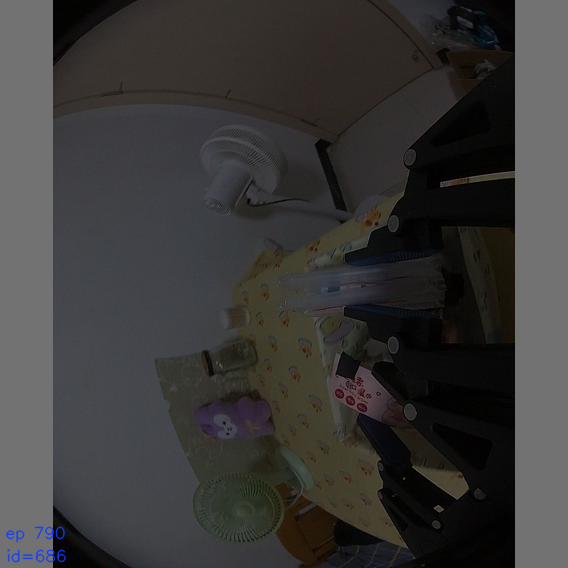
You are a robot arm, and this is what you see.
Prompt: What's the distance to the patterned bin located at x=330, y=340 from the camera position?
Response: 7.9 inches

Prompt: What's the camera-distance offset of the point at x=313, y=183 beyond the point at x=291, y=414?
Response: 23.2 inches

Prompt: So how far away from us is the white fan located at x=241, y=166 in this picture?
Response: 21.8 inches

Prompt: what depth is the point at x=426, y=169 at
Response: 2.4 inches

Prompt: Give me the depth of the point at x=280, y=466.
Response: 19.2 inches

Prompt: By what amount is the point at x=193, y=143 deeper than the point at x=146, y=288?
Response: 6.2 inches

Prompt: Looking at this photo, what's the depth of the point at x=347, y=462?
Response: 12.2 inches

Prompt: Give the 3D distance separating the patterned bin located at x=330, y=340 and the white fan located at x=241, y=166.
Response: 22.2 inches

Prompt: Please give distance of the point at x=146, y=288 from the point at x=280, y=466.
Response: 25.9 inches

